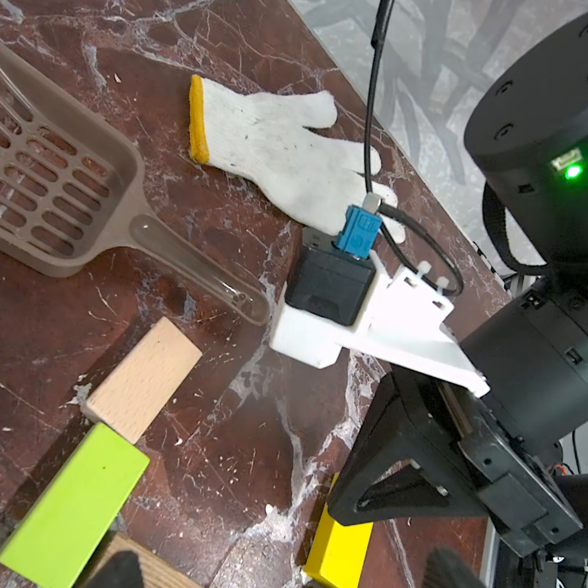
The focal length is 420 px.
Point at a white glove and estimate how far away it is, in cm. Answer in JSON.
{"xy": [250, 136], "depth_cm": 32.2}
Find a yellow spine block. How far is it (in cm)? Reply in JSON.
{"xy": [339, 549], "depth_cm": 24.9}
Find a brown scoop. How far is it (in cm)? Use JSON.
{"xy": [19, 165], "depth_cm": 22.2}
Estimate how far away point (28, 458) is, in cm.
18.8
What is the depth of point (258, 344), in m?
0.280
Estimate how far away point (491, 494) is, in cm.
16.2
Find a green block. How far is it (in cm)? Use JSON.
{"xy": [48, 549], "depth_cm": 17.0}
